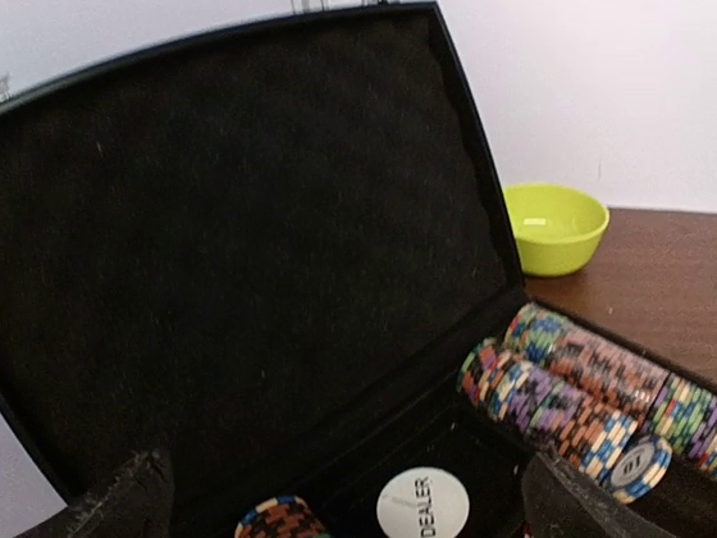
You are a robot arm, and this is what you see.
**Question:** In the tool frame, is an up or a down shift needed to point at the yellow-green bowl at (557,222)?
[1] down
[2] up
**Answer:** 1

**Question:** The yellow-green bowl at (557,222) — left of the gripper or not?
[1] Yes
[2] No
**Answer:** 2

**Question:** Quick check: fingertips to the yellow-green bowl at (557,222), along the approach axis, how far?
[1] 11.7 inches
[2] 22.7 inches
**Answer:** 1

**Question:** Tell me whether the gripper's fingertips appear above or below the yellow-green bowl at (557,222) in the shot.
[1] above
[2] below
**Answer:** 2

